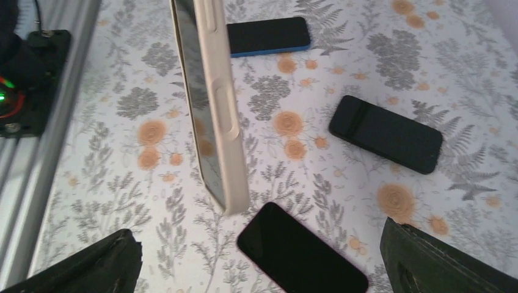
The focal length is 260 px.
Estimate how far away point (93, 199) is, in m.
0.34
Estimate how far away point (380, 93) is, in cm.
39.6
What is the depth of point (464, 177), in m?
0.34
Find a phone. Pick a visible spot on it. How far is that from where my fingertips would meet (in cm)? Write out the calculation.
Where the fingertips would meet: pixel (265, 242), depth ≈ 9.5 cm
Phone: pixel (404, 140), depth ≈ 35.4 cm
Ahead = object depth − fingertip depth = 35.4 − 9.5 = 25.9 cm
Right of the fingertips ≈ 19.4 cm
Down from the fingertips ≈ -4.5 cm
Total distance = √(ahead² + right² + down²) = √(25.9² + 19.4² + (-4.5)²) = 32.7 cm
